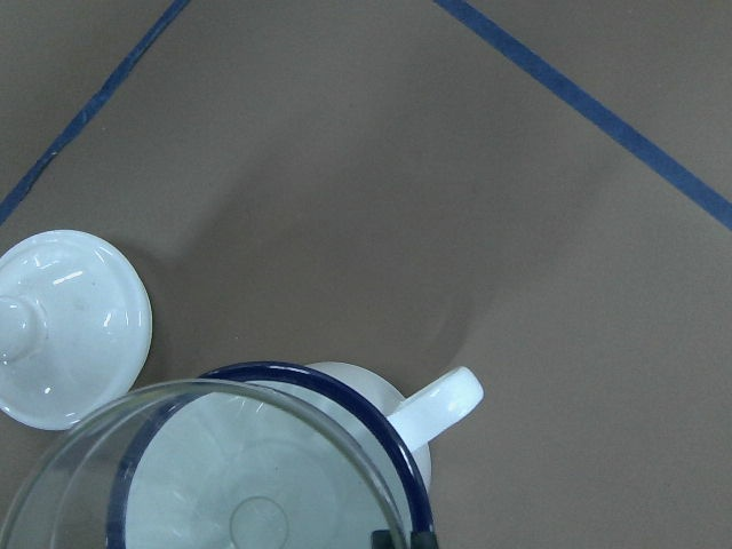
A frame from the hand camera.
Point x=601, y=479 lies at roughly 0.240 m from the camera.
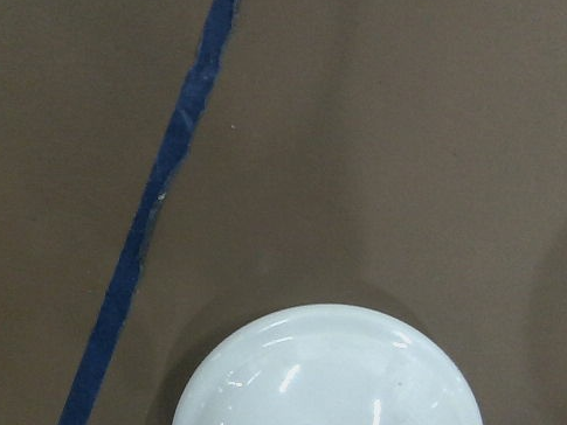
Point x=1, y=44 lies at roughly 0.181 m from the camera.
